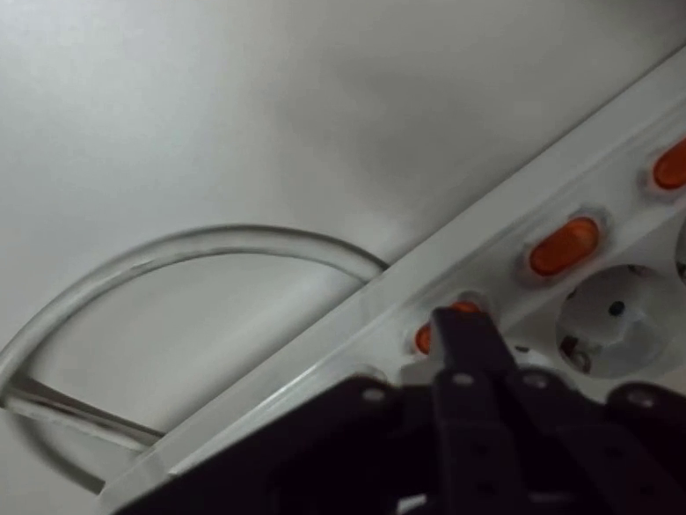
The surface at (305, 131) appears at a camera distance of 8.6in.
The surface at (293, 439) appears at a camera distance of 4.2in.
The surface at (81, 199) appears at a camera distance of 9.0in.
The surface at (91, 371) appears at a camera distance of 10.0in.
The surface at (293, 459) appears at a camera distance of 3.9in.
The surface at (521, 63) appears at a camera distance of 8.3in.
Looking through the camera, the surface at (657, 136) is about 7.3in away.
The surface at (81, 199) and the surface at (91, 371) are 2.8in apart.
